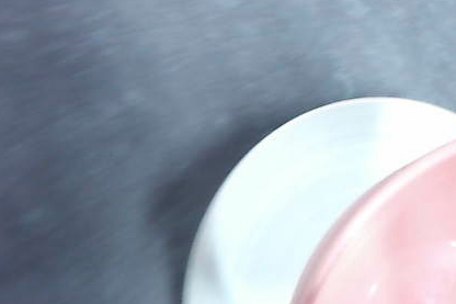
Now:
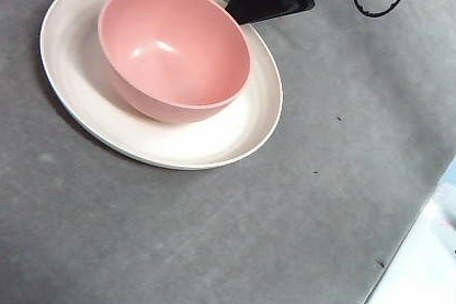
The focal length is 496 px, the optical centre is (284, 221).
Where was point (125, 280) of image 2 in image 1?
out of view
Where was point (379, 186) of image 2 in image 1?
out of view
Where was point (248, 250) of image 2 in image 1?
out of view
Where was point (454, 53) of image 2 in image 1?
out of view
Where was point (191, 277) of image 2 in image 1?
out of view
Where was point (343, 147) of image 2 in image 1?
out of view
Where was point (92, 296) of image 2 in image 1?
out of view
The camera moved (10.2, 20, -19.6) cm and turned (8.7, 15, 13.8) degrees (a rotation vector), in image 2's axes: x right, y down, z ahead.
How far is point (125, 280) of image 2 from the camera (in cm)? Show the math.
Match in image 1: out of view, so can't triangulate
Depth ≈ 35.5 cm
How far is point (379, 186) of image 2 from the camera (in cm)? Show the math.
Match in image 1: out of view, so can't triangulate
Depth ≈ 50.9 cm
